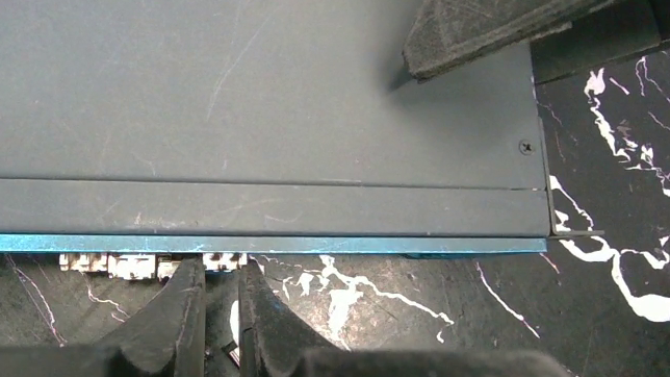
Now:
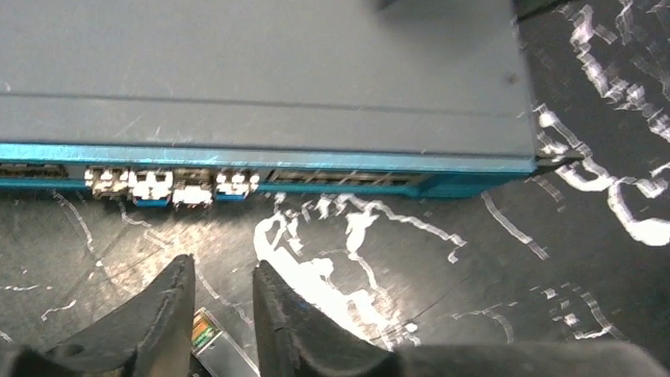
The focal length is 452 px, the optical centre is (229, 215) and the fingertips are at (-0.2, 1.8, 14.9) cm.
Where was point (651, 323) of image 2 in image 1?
out of view
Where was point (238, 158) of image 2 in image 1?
[227, 245]
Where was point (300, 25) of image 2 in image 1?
[300, 100]
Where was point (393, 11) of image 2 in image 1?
[406, 93]
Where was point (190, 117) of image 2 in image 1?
[175, 199]
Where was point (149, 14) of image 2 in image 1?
[130, 79]
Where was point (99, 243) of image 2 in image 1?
[62, 324]
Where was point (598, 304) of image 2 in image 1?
out of view
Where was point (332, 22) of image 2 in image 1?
[337, 99]
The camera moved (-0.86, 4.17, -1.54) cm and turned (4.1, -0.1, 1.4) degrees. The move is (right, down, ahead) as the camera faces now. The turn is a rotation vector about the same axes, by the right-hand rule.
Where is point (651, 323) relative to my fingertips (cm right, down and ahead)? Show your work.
In image 1: out of view, so can't triangulate
Depth ≈ 19.7 cm
Right of the camera ≈ 18.7 cm
Down from the camera ≈ 4.8 cm
Offset = (right, down, depth) − fingertips = (18.7, 4.8, 19.7) − (-0.2, 1.8, 14.9) = (18.9, 3.0, 4.8) cm
Between the fingers? no
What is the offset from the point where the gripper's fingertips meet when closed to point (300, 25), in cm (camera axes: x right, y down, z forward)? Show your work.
In image 1: (300, 100)
Lens distortion: small
Without the rotation = (300, 100) rotated by (-4.1, 0.1, -1.4) degrees = (297, 132)
Disparity in y = 132 − 25 = 107 px
Pixels from centre = 132 − 215 = -83 px
Depth = (focal length × move down − pixels from centre × move ahead) ÷ disparity = (452 × 4.17 − (-83) × (-1.54)) ÷ 107 = (1884.84 − 127.82) ÷ 107 = 1757.02 ÷ 107 = 16.4 cm
Right of the camera = (x − centre x) × depth ÷ focal length = (300 − 229) × 16.4 ÷ 452 = 2.6 cm
Down from the camera = (y − centre y) × depth ÷ focal length = (25 − 215) × 16.4 ÷ 452 = -6.9 cm
Offset = (right, down, depth) − fingertips = (2.6, -6.9, 16.4) − (-0.2, 1.8, 14.9) = (2.8, -8.7, 1.5) cm
Between the fingers? no
